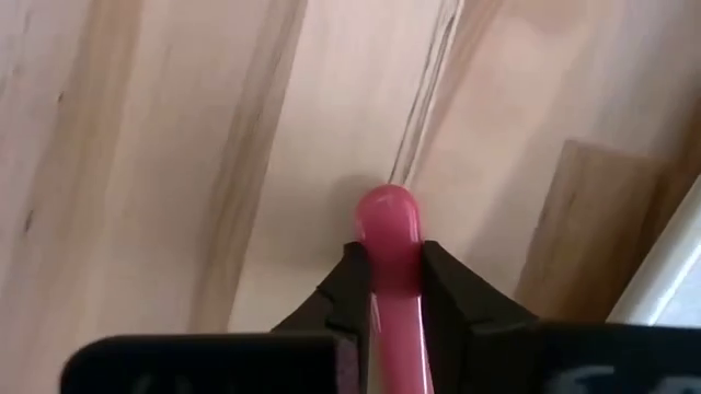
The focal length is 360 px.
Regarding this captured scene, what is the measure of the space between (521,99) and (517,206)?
0.031 meters

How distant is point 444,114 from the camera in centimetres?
10.0

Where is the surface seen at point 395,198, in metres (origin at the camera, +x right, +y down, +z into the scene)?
(0.010, 0.000, 0.096)

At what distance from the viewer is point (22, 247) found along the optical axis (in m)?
0.100

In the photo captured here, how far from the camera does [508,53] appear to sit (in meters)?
0.098

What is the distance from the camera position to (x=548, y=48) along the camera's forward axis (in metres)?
0.098

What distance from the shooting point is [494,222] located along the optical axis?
106 millimetres

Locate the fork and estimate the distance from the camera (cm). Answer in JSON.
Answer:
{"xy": [386, 234], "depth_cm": 9.7}

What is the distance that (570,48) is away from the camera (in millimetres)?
99

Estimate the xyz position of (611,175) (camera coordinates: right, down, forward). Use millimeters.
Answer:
(76, -7, 106)

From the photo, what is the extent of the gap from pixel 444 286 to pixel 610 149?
0.235ft

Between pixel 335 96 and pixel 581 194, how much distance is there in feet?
0.258

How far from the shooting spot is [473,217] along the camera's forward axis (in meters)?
0.105

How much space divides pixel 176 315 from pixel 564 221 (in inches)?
4.74

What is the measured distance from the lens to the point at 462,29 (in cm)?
9.6
